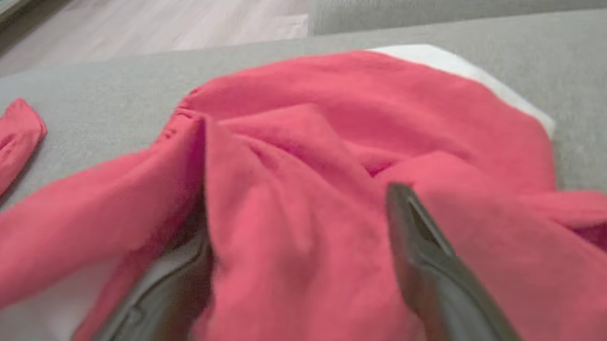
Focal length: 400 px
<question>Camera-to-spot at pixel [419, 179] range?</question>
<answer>0.110 m</answer>
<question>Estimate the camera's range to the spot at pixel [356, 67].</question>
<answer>0.159 m</answer>
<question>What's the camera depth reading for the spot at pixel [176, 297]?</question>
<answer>0.082 m</answer>
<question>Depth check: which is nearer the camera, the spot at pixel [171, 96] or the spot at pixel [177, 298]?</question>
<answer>The spot at pixel [177, 298]</answer>
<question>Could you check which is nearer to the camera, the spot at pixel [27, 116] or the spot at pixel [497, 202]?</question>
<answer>The spot at pixel [497, 202]</answer>
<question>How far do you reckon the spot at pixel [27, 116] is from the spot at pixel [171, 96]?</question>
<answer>0.137 m</answer>
